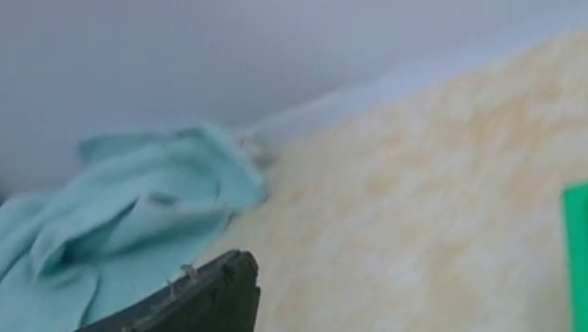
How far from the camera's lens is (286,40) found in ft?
2.080

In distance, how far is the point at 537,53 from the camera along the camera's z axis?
0.534 metres

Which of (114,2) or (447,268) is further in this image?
(114,2)

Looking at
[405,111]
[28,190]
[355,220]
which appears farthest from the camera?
[28,190]

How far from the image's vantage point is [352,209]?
0.491 metres

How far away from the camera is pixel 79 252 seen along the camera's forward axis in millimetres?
598

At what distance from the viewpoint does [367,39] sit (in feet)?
2.053

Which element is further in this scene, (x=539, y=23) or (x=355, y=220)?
(x=539, y=23)

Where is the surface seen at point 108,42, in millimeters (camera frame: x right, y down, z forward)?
(-154, -107, 651)

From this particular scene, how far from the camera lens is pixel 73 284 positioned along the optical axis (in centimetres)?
56.9

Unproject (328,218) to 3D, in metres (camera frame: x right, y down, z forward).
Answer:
(0.026, 0.037, 0.497)

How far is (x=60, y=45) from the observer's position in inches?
25.81

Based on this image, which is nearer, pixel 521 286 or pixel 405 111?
pixel 521 286

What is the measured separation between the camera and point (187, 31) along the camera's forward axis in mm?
638

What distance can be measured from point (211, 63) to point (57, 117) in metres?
0.154

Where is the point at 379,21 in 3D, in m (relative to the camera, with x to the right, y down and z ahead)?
(0.077, -0.128, 0.615)

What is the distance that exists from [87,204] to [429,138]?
0.288m

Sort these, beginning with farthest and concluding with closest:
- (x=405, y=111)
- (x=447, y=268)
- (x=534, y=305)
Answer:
1. (x=405, y=111)
2. (x=447, y=268)
3. (x=534, y=305)

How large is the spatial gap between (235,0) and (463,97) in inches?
8.45

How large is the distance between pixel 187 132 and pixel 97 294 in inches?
6.10

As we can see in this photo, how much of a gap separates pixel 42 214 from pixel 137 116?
0.394 ft

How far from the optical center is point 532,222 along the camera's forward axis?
0.391 metres

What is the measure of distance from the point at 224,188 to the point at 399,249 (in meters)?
0.199
